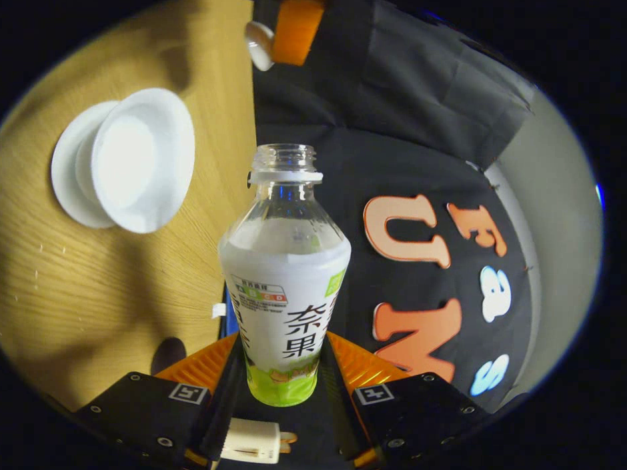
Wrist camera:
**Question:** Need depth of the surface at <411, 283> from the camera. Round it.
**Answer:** About 0.58 metres.

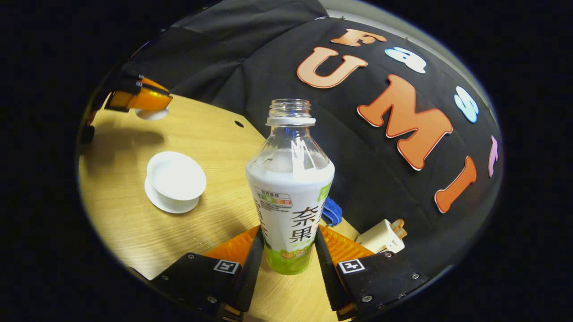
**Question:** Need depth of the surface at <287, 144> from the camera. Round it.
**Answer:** About 0.08 metres.

